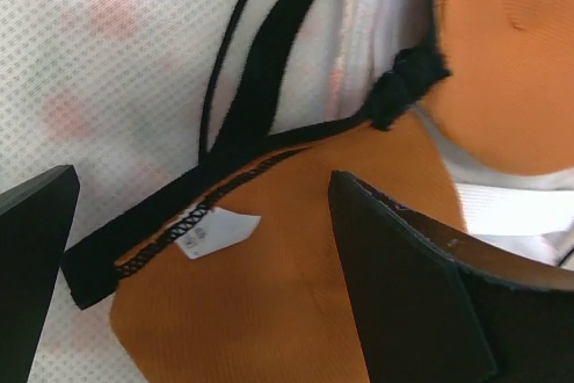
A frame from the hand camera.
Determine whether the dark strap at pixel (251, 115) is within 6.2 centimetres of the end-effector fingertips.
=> Yes
